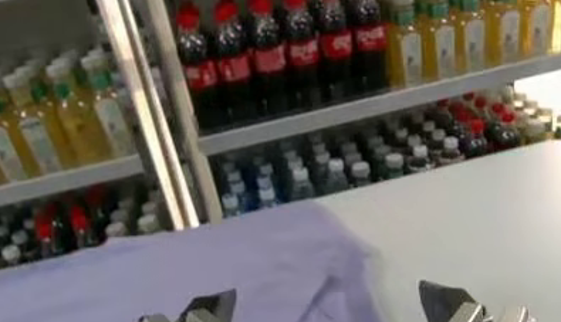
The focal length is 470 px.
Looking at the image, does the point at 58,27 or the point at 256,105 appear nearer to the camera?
the point at 256,105

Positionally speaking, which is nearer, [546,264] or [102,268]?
[546,264]

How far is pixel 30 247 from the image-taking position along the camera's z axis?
3.481ft

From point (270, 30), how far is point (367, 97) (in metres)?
0.239

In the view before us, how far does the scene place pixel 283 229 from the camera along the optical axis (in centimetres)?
42.9

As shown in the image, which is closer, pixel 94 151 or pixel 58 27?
pixel 94 151

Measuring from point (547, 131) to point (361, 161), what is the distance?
43.9 cm

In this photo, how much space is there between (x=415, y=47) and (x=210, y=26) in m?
0.418

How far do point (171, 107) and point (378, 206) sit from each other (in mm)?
619

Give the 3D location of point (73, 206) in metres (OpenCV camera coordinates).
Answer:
(-0.485, 0.109, 1.140)

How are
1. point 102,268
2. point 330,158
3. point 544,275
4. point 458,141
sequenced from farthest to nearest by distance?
point 330,158
point 458,141
point 102,268
point 544,275

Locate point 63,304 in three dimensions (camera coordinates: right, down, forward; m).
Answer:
(-0.178, 0.118, 0.392)

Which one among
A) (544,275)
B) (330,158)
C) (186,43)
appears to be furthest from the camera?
(330,158)

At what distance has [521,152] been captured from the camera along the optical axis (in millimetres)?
474

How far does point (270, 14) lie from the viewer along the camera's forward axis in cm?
95.6

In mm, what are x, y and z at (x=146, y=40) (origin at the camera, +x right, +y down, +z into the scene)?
(-238, -216, 887)

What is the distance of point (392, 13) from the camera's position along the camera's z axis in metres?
0.972

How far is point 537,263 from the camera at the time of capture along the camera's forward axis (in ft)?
1.034

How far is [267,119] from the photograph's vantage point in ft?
3.236

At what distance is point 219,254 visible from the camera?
41.3cm

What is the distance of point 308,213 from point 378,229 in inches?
3.02

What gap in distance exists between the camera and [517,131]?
1.038 metres

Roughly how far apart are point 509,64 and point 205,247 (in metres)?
0.846
